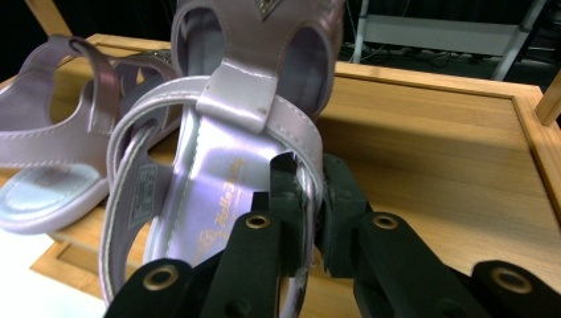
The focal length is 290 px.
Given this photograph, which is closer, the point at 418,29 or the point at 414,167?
the point at 414,167

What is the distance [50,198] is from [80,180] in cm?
1.5

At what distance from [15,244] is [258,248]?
0.457 metres

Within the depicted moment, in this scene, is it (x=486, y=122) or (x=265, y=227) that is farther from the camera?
(x=486, y=122)

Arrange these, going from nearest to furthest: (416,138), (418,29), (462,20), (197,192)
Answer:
(197,192) < (416,138) < (418,29) < (462,20)

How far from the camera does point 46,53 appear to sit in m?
0.159

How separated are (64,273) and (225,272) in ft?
1.227

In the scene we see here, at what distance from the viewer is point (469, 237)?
0.485ft

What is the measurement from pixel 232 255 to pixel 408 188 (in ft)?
0.464

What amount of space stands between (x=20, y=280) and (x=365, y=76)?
0.440 m

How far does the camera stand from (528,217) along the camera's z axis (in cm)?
15.4

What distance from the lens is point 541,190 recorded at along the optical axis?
167mm

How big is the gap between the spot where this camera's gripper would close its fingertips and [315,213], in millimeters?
27

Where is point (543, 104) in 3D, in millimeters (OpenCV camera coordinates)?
(188, -39, 205)

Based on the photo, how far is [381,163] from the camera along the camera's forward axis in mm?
189

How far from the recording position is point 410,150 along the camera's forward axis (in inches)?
7.71

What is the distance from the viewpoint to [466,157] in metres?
0.188

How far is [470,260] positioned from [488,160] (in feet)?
0.258

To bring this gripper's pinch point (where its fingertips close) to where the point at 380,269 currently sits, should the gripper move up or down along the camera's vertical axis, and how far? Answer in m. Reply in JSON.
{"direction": "down", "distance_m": 0.017}

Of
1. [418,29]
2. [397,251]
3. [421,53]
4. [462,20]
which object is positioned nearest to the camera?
[397,251]

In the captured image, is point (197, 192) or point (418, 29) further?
point (418, 29)

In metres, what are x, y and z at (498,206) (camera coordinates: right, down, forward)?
(0.123, 0.027, 0.161)

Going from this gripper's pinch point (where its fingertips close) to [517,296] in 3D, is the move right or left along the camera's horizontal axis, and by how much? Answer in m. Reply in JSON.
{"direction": "right", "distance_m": 0.035}

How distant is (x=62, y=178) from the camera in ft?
0.529

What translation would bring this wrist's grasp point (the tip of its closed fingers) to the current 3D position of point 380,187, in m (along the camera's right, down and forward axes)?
(0.052, 0.011, 0.062)

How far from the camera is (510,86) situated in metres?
0.238

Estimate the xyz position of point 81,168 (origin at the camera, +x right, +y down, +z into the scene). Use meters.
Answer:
(-0.115, 0.006, 0.165)
